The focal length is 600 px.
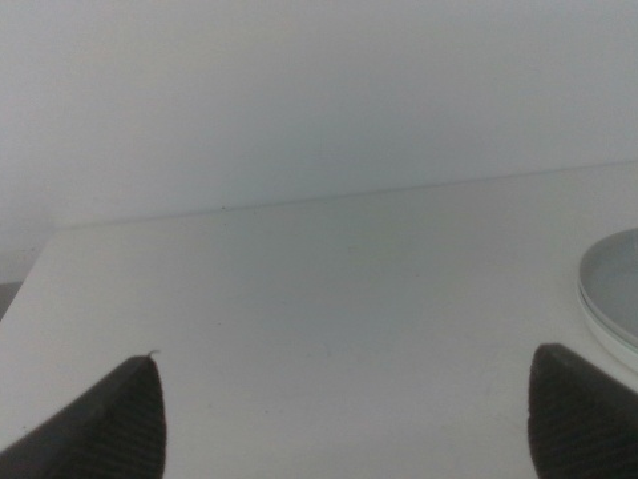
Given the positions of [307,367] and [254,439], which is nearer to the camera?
[254,439]

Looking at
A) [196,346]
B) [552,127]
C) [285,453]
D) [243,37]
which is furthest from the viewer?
[552,127]

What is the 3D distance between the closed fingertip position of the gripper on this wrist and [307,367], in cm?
28.8

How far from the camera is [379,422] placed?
34.9 centimetres

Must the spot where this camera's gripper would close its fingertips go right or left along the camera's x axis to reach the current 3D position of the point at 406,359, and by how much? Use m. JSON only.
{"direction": "right", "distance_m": 0.051}

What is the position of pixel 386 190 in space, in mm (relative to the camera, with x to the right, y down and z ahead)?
(72, -52, 640)

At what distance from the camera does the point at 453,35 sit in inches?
22.97

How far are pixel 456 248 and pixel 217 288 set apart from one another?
0.681ft

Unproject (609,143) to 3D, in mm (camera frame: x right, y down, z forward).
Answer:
(318, -106, 655)

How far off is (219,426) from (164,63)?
0.35m

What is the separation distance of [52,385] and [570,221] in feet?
1.45

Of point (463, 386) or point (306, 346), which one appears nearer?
point (463, 386)

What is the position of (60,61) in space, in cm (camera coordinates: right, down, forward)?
(-23.4, -16.1, 55.5)

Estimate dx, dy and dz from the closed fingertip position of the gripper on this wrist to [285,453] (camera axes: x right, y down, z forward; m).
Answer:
(-0.025, 0.090, 0.218)

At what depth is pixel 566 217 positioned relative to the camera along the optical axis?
1.803 feet

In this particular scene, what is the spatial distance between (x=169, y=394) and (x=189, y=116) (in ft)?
0.99

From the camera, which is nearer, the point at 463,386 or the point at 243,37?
the point at 463,386

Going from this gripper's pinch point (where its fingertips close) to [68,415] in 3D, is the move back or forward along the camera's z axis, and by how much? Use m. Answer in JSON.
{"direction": "back", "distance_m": 0.027}

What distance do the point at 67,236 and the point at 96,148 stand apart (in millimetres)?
97

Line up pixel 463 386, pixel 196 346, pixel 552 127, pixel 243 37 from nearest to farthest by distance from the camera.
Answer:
1. pixel 463 386
2. pixel 196 346
3. pixel 243 37
4. pixel 552 127

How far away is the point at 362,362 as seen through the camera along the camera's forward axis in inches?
15.71

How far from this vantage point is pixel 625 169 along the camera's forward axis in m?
0.63

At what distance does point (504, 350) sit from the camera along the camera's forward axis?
1.297 ft

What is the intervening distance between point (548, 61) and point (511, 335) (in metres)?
0.33

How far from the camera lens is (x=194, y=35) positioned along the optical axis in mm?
557

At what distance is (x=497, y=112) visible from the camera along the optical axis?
0.63 meters

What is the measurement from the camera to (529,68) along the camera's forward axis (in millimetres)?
607
